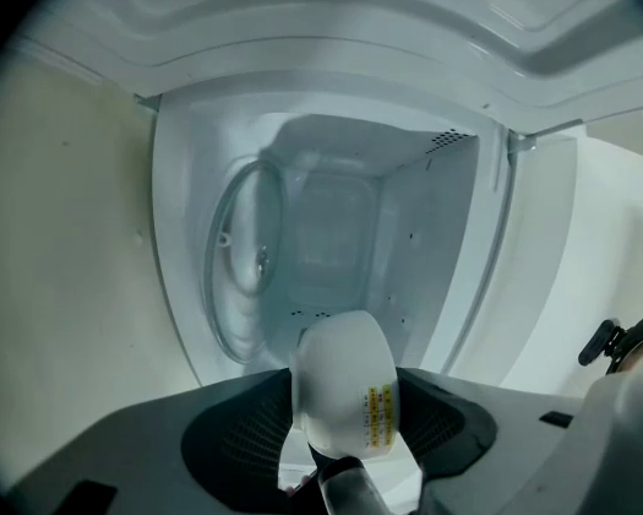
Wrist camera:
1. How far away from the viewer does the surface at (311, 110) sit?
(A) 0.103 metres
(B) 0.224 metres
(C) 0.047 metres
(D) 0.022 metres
A
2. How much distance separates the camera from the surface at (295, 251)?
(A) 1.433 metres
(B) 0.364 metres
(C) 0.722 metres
B
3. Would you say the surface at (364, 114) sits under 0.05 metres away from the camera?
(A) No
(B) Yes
A
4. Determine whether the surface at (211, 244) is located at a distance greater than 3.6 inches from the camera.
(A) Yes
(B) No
A
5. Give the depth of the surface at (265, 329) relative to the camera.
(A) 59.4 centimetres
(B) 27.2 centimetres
B
